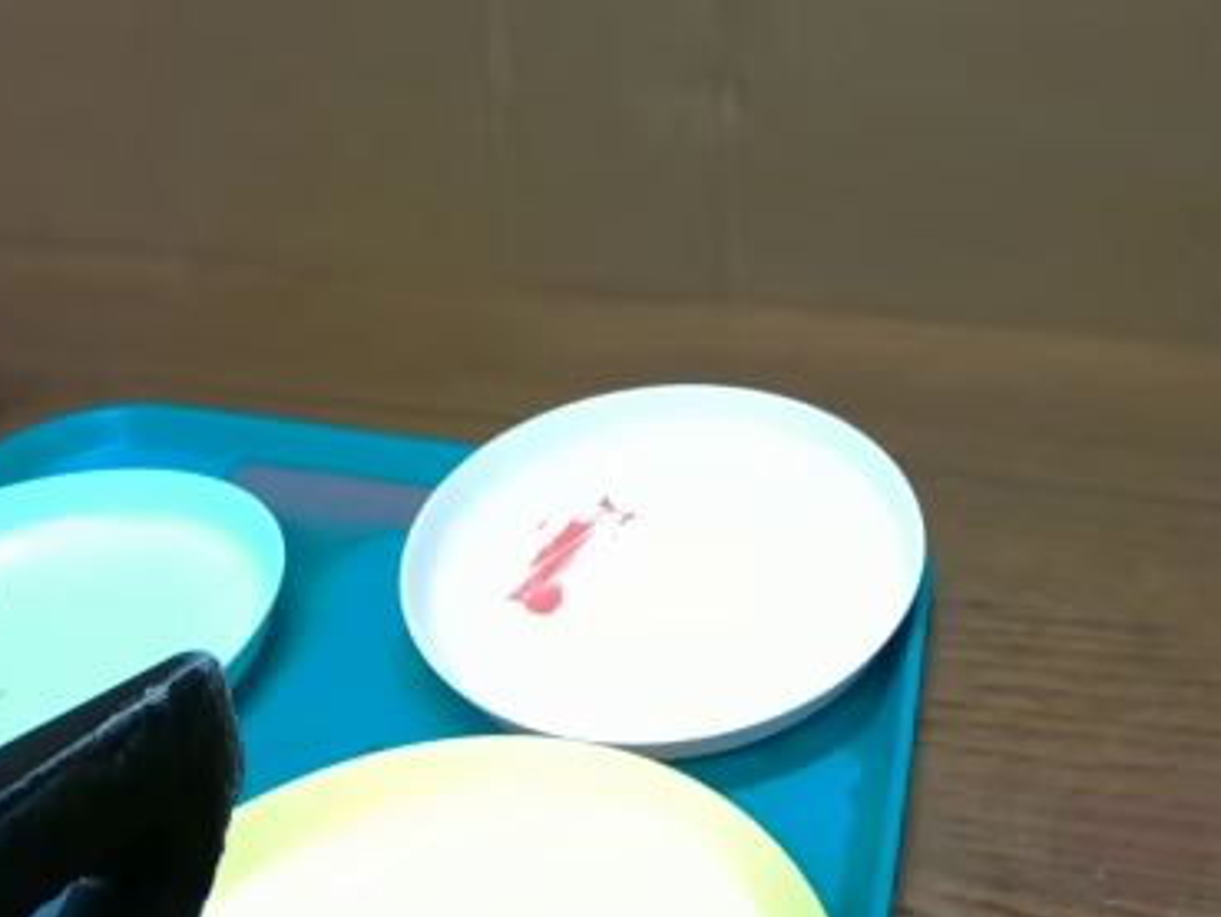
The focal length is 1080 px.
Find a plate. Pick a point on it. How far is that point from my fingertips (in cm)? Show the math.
Where the fingertips would meet: pixel (742, 721), depth ≈ 9.5 cm
Plate: pixel (663, 561), depth ≈ 40.4 cm
Forward = object depth − fingertip depth = 40.4 − 9.5 = 30.9 cm
Right of the fingertips ≈ -3.0 cm
Down from the fingertips ≈ 5.3 cm
Straight-line distance = √(forward² + right² + down²) = √(30.9² + (-3.0)² + 5.3²) = 31.5 cm
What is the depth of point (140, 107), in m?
0.717
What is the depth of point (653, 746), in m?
0.315
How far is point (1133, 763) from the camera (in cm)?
33.0
